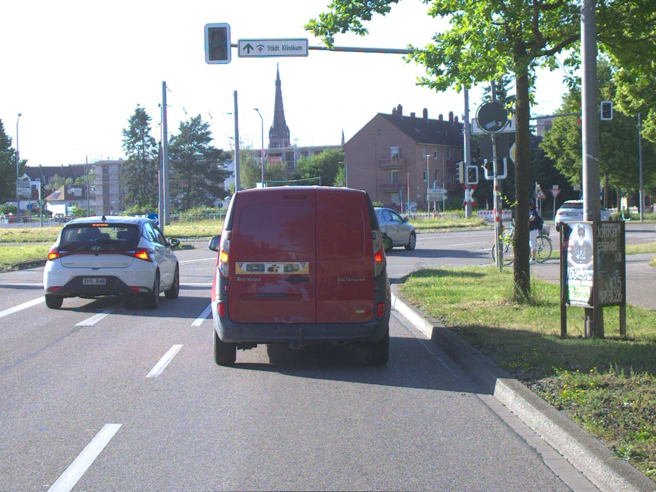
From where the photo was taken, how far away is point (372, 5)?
829 inches

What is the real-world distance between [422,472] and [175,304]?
14989 mm

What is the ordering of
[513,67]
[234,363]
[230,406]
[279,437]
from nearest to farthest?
[279,437] < [230,406] < [234,363] < [513,67]

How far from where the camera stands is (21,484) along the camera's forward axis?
25.9 feet

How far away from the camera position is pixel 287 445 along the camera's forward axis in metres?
9.33

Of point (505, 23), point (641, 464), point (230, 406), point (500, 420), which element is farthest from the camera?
point (505, 23)

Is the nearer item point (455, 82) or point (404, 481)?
point (404, 481)

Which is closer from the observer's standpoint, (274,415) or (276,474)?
(276,474)

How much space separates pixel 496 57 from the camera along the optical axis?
19.0 m

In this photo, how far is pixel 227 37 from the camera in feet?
113

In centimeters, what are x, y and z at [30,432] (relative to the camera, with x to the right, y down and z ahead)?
(-209, 130, 982)

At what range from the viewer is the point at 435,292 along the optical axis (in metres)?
22.3

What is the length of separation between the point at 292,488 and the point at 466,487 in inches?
39.0

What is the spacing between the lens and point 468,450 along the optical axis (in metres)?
9.22

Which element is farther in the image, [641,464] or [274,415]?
[274,415]

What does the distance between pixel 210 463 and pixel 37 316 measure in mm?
12102

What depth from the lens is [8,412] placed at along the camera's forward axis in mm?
10666

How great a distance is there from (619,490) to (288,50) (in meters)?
28.0

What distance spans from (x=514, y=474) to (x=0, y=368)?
269 inches

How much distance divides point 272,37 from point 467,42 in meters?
16.9

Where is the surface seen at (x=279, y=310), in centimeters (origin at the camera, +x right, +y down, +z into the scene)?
(-46, 60, 1315)

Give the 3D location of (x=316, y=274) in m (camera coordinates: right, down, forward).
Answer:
(-0.10, 0.27, 13.09)

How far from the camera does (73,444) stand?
9.27m
